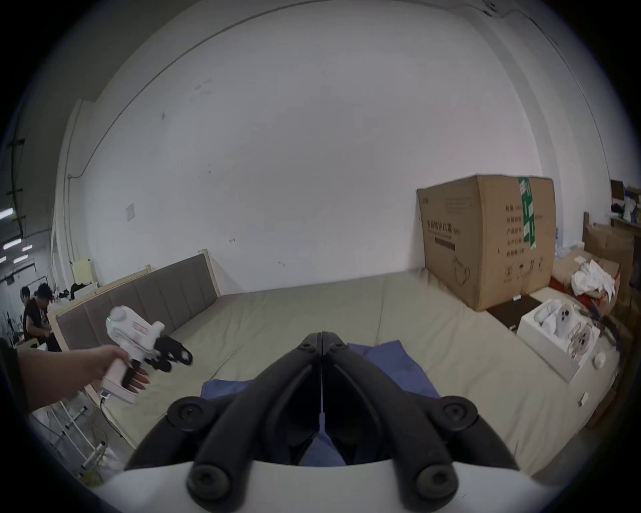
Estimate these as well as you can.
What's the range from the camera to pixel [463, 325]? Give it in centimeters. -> 50.0 centimeters.
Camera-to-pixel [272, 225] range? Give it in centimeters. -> 118.9 centimeters.
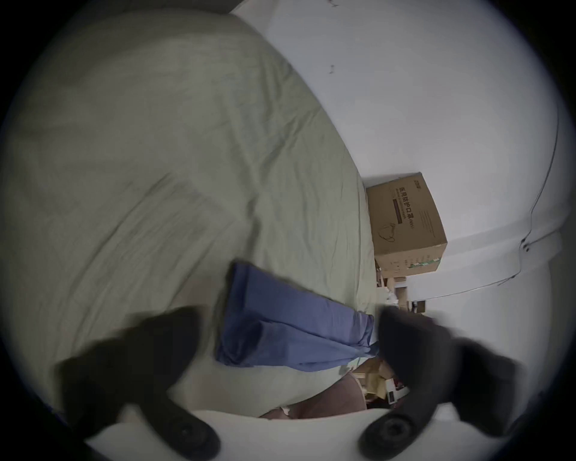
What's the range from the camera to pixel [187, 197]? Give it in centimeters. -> 15.0 centimeters.
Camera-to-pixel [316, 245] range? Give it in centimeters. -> 34.6 centimeters.
